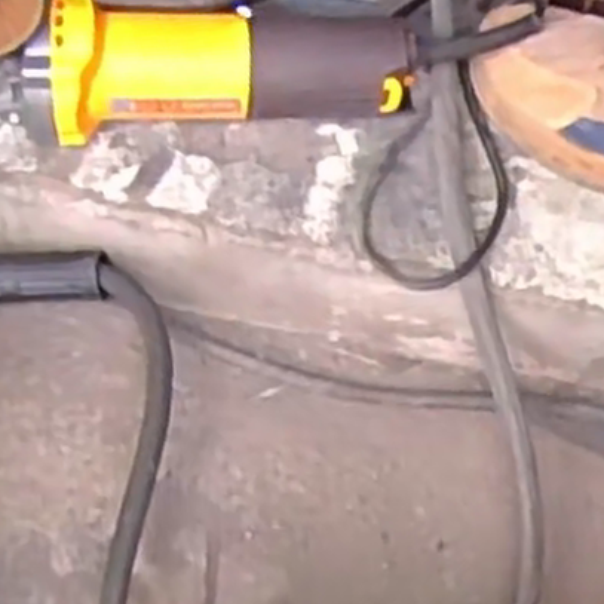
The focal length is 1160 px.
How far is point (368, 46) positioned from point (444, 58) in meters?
0.045

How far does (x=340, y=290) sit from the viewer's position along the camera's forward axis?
664 mm

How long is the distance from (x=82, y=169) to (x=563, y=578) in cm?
35.8

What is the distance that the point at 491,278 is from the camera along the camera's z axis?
25.30 inches

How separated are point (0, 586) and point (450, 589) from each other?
0.829ft

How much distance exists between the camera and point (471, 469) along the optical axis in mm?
685

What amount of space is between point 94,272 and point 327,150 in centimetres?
15.1

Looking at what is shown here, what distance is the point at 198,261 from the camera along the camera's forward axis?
26.45 inches

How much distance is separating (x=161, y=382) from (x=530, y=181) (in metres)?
0.241

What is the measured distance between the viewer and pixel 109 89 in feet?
2.029

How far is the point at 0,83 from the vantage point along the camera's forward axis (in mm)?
607

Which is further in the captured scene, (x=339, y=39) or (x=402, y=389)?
(x=402, y=389)

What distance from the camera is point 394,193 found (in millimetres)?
658

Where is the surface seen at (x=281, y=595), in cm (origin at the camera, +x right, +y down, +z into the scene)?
(-1.2, 16.5, 64.9)

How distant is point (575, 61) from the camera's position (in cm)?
65.5

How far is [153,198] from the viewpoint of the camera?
2.119 ft

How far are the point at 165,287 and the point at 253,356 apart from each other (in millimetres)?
69

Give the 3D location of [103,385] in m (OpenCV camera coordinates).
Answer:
(-0.121, 0.050, 0.700)

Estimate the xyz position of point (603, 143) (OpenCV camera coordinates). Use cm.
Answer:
(16.3, -8.6, 63.9)
